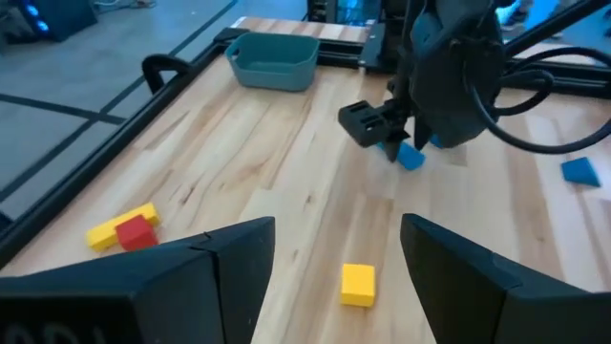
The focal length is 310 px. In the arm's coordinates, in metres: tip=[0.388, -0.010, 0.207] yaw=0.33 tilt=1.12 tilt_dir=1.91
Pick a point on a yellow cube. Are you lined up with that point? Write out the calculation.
Yellow cube: at (357, 273)
Going straight down, the gripper lands: below the image
Offset right in the image ≈ 0.033 m
Offset up in the image ≈ 0.075 m
Image right, in the arm's axes = (cos(yaw), sin(yaw)) = (cos(0.33), sin(0.33)) = (0.946, 0.324)
Image up, in the arm's axes = (-sin(yaw), cos(yaw)) = (-0.324, 0.946)
Move = offset right × image right + offset up × image up = 0.033 × (0.946, 0.324) + 0.075 × (-0.324, 0.946) = (0.007, 0.082) m
Target = tip + move = (0.388, -0.010) + (0.007, 0.082) = (0.395, 0.072) m
Distance to move = √(0.007² + 0.082²) = 0.082 m
Lined up (within 0.02 m)? 0.082 ≥ 0.02, so no
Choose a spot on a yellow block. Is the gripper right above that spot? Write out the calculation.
Yellow block: at (102, 239)
Going straight down, the gripper lands: below the image
Offset right in the image ≈ -0.245 m
Offset up in the image ≈ 0.126 m
Image right, in the arm's axes = (cos(yaw), sin(yaw)) = (cos(0.33), sin(0.33)) = (0.946, 0.324)
Image up, in the arm's axes = (-sin(yaw), cos(yaw)) = (-0.324, 0.946)
Move = offset right × image right + offset up × image up = -0.245 × (0.946, 0.324) + 0.126 × (-0.324, 0.946) = (-0.273, 0.040) m
Target = tip + move = (0.388, -0.010) + (-0.273, 0.040) = (0.115, 0.030) m
Distance to move = √((-0.273)² + 0.040²) = 0.276 m
Lined up (within 0.02 m)? 0.276 ≥ 0.02, so no
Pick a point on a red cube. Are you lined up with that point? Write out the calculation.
Red cube: at (136, 235)
Going straight down, the gripper lands: below the image
Offset right in the image ≈ -0.199 m
Offset up in the image ≈ 0.122 m
Image right, in the arm's axes = (cos(yaw), sin(yaw)) = (cos(0.33), sin(0.33)) = (0.946, 0.324)
Image up, in the arm's axes = (-sin(yaw), cos(yaw)) = (-0.324, 0.946)
Move = offset right × image right + offset up × image up = -0.199 × (0.946, 0.324) + 0.122 × (-0.324, 0.946) = (-0.228, 0.051) m
Target = tip + move = (0.388, -0.010) + (-0.228, 0.051) = (0.160, 0.041) m
Distance to move = √((-0.228)² + 0.051²) = 0.234 m
Lined up (within 0.02 m)? 0.234 ≥ 0.02, so no
